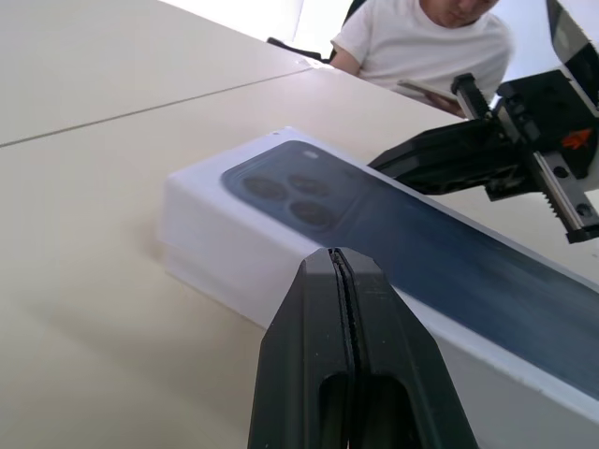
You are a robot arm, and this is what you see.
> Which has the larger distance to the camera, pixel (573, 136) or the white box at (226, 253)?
pixel (573, 136)
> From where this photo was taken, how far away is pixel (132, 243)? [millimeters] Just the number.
144
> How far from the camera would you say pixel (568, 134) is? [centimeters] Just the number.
16.2
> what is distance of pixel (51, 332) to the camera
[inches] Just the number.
4.3
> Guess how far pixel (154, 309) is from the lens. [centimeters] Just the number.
12.6
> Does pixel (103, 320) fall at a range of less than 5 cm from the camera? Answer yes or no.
no
